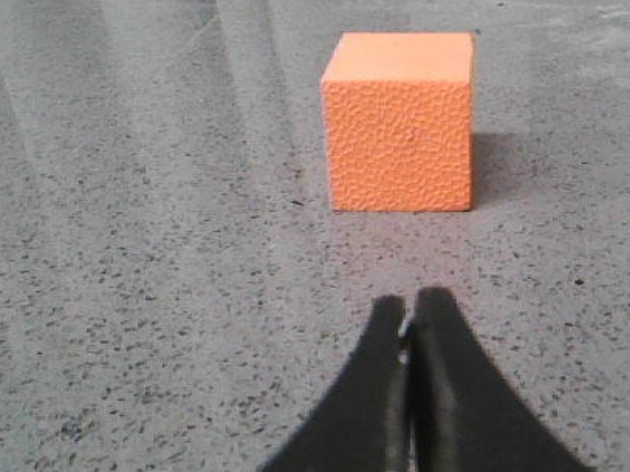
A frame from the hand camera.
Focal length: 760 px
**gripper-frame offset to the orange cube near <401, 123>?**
0.8 cm to the left, then 2.9 cm down, then 18.9 cm forward

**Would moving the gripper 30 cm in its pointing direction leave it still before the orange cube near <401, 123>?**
No

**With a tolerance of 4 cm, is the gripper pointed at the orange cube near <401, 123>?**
Yes

